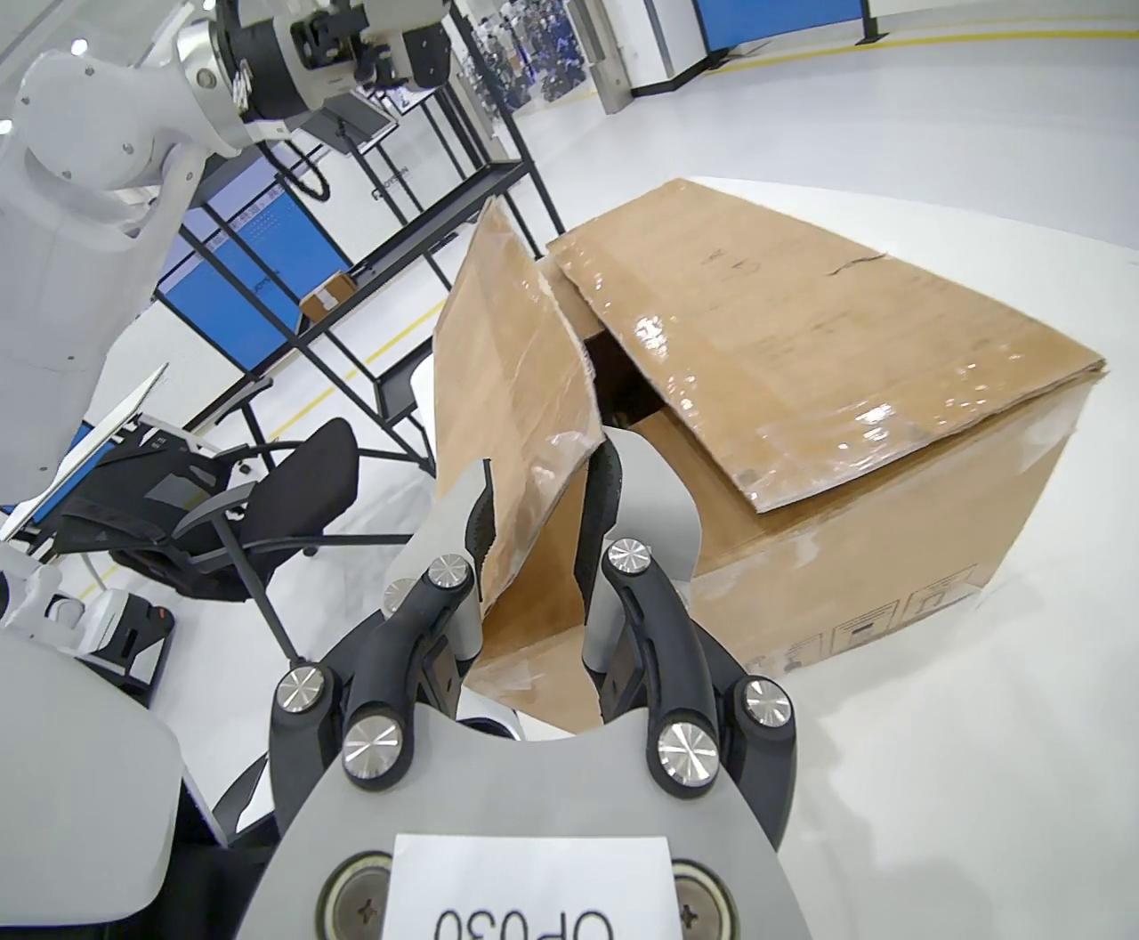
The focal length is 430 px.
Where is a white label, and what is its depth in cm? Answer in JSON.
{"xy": [452, 886], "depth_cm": 4.6}
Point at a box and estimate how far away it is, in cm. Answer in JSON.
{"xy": [338, 288], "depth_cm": 115.5}
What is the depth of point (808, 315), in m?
0.171
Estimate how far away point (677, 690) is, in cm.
6.5
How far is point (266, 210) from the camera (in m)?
2.994
